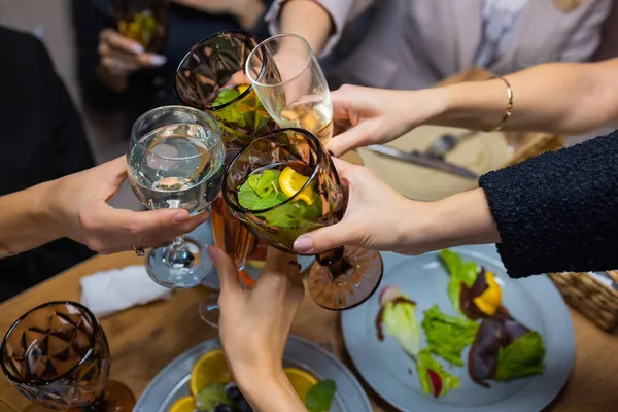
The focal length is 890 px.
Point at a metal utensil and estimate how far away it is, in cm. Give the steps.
Position in the image: (422, 161)
Edge pixels: (367, 146), (478, 176)
Size in pixels = √((478 − 367)² + (176 − 146)²) = 115 px
Actual size ≈ 12.4 cm
Distance from the camera = focal length × actual size ÷ size in pixels = 890 × 12.4 ÷ 115 = 96.0 cm
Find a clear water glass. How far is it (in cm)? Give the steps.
Position in the image: (176, 182)
Edge pixels: (174, 106), (180, 287)
Size in pixels = √((180 − 174)² + (287 − 106)²) = 181 px
Actual size ≈ 14.8 cm
Distance from the camera = focal length × actual size ÷ size in pixels = 890 × 14.8 ÷ 181 = 72.8 cm
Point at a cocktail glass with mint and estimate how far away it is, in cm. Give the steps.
Position in the image: (299, 207)
Edge pixels: (253, 141), (363, 300)
Size in pixels = √((363 − 253)² + (300 − 141)²) = 193 px
Actual size ≈ 15.0 cm
Distance from the camera = focal length × actual size ÷ size in pixels = 890 × 15.0 ÷ 193 = 69.2 cm
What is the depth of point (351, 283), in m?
0.82
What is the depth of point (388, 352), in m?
0.80
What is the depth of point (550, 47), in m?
1.13
